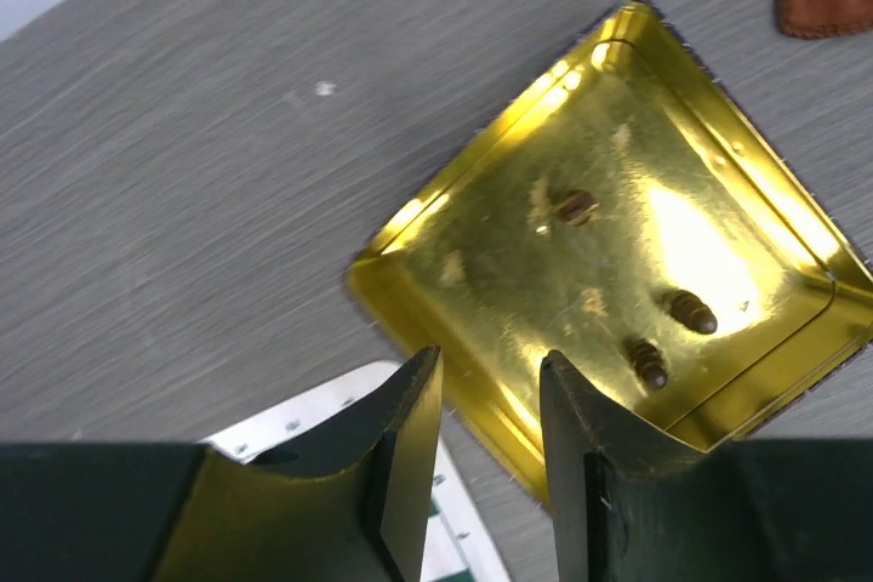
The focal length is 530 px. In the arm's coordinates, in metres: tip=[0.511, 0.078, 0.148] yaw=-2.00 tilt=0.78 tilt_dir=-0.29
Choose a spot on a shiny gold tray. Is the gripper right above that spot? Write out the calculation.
Shiny gold tray: pixel (620, 200)
Spot straight below the gripper: (522, 308)
Error right in the picture ≈ 0.048 m
Error up in the picture ≈ 0.055 m
Picture right, in the arm's axes = (cos(yaw), sin(yaw)) = (cos(-2.00), sin(-2.00)) = (-0.416, -0.909)
Picture up, in the arm's axes = (-sin(yaw), cos(yaw)) = (0.909, -0.416)
Move = error right × picture right + error up × picture up = 0.048 × (-0.416, -0.909) + 0.055 × (0.909, -0.416) = (0.030, -0.067) m
New position = tip + move = (0.511, 0.078) + (0.030, -0.067) = (0.541, 0.011) m
Distance to move = √(0.030² + (-0.067)²) = 0.073 m
Lined up (within 0.02 m)? 0.073 ≥ 0.02, so no
